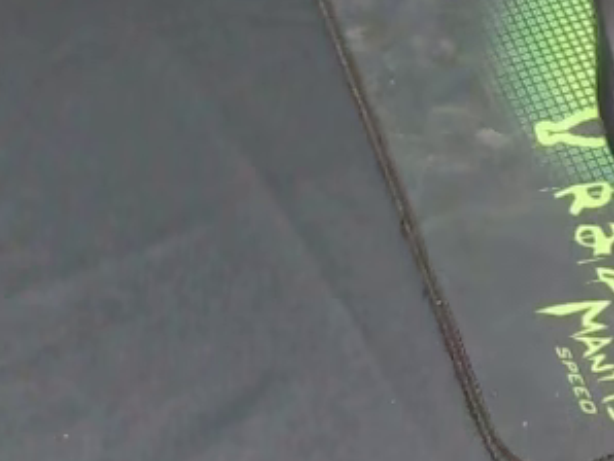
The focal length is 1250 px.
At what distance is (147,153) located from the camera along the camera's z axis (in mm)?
433

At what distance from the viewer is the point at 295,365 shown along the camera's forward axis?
15.19 inches

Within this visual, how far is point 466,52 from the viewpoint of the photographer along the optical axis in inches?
17.27

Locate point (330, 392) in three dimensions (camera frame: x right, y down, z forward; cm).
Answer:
(0.7, 4.9, 38.0)

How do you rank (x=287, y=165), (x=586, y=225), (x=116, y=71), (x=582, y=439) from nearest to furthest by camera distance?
(x=582, y=439), (x=586, y=225), (x=287, y=165), (x=116, y=71)

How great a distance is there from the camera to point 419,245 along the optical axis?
40.2cm

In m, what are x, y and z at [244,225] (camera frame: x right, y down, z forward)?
(-0.021, -0.002, 0.413)

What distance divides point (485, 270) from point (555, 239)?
0.082ft

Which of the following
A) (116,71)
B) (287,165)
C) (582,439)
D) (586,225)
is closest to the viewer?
(582,439)

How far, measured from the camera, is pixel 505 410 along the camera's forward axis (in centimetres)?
37.0

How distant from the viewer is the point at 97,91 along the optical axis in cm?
44.9

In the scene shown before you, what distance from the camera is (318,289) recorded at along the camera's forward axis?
1.307 ft

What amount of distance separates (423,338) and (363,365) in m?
0.020

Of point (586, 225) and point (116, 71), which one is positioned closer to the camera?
point (586, 225)

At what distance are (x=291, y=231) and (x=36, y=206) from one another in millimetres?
87

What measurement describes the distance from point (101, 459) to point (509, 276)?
0.136 meters

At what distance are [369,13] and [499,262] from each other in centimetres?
11.4

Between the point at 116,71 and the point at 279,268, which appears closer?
the point at 279,268

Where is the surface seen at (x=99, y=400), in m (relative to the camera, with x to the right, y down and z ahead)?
(-0.063, 0.052, 0.387)

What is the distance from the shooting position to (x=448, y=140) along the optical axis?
0.421 meters

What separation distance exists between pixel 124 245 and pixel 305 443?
0.093 metres

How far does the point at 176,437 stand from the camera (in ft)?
1.240

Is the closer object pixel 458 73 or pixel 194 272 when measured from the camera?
pixel 194 272
